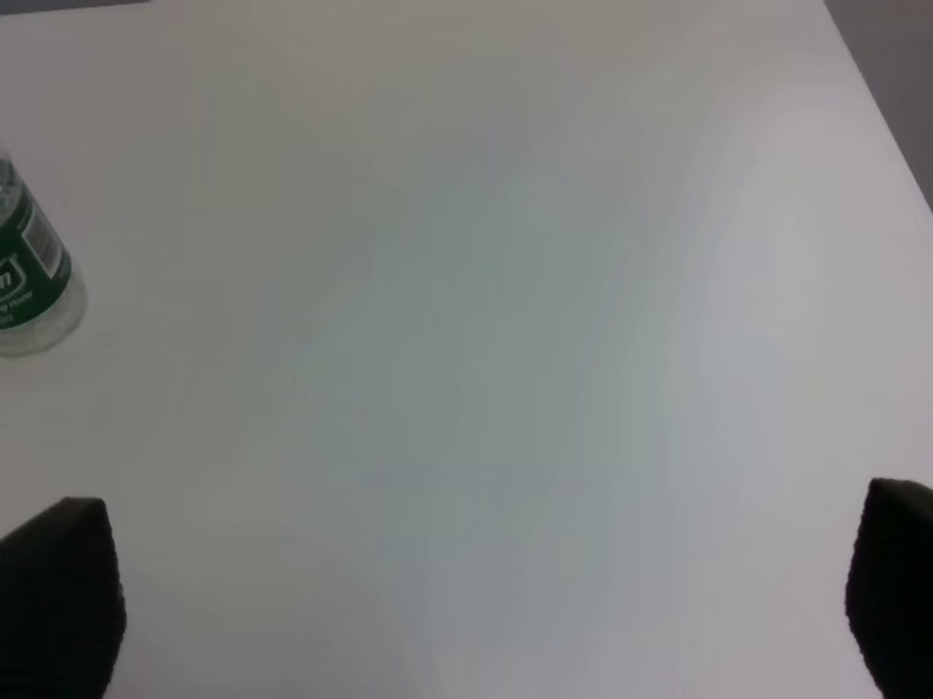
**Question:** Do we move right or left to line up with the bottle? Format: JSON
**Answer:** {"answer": "left"}

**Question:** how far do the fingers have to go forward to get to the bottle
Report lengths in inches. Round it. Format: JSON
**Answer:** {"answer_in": 11}

